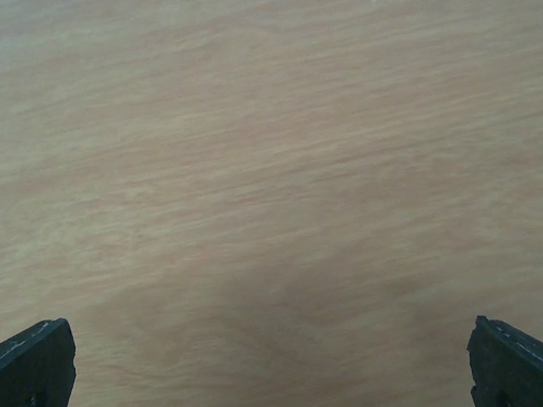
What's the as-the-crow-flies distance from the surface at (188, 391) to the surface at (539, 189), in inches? 6.0 inches
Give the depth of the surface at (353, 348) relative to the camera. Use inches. 5.7 inches
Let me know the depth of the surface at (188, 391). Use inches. 5.7 inches
